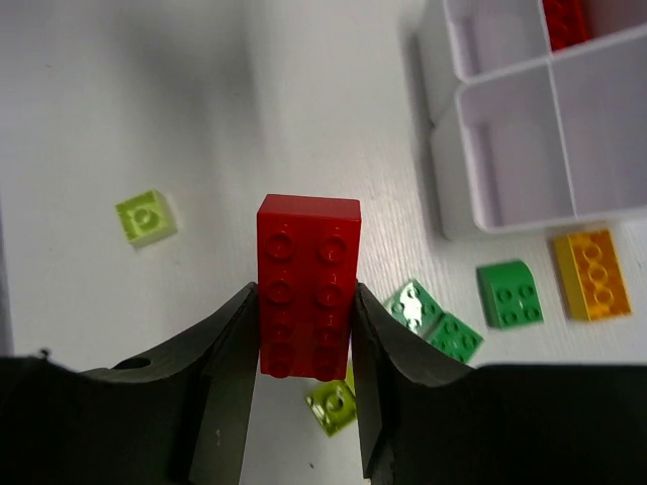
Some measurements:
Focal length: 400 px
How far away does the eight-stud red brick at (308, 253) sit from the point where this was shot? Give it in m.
0.12m.

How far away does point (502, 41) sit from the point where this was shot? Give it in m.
0.28m.

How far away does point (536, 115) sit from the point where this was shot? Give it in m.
0.24m.

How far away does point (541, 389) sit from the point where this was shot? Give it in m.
0.03m.

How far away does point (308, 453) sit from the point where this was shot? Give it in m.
0.29m.

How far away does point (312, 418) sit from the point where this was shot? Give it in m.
0.29m.

